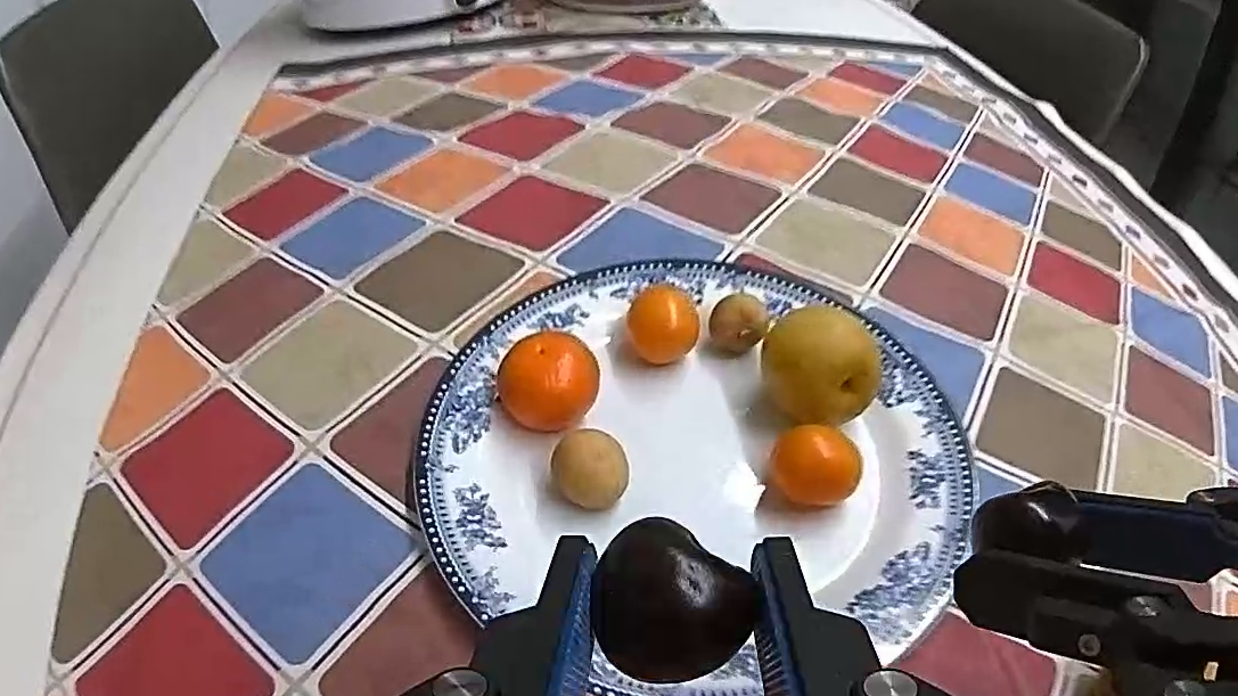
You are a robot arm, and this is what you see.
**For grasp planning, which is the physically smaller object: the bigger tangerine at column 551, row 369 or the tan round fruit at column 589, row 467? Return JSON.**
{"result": "tan round fruit"}

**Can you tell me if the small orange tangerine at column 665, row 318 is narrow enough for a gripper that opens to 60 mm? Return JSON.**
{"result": true}

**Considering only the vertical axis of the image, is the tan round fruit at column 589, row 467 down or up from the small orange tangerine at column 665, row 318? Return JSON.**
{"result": "down"}

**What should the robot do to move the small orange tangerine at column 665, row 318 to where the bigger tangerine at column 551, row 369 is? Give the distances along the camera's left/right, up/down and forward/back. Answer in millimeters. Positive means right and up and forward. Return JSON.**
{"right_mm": -42, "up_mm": -22, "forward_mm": -33}

